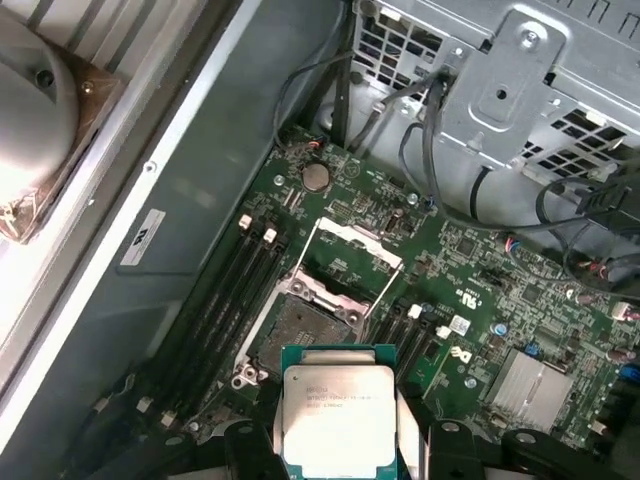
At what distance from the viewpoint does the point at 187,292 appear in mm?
293

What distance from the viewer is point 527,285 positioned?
29.1cm

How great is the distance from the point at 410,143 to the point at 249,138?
0.433ft

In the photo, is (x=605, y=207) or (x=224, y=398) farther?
(x=224, y=398)

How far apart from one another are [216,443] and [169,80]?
129mm

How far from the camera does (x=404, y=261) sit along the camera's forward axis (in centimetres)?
29.4

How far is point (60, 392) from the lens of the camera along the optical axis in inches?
7.76

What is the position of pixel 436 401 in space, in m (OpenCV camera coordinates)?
(0.086, 0.114, 0.287)

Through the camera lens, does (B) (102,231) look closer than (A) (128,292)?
Yes

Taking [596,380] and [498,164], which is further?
[596,380]

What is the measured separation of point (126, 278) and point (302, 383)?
104mm

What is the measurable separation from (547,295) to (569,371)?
0.056 metres

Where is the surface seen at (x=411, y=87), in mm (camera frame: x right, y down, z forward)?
(68, -114, 288)

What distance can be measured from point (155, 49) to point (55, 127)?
10.4 centimetres

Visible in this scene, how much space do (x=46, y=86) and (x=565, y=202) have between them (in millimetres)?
414

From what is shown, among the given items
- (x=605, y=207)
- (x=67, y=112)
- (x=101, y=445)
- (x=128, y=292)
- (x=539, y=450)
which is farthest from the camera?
(x=67, y=112)

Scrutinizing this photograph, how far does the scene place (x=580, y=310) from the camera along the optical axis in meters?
0.289

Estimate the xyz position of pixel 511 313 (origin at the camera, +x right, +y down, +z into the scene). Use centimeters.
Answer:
(14.2, 5.1, 29.0)

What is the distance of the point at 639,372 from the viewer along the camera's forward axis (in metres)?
0.282

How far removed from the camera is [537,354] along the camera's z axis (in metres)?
0.284

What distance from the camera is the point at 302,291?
0.291 metres

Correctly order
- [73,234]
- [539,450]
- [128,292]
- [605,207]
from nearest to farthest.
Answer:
[539,450] < [73,234] < [128,292] < [605,207]

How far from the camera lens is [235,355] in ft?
0.959
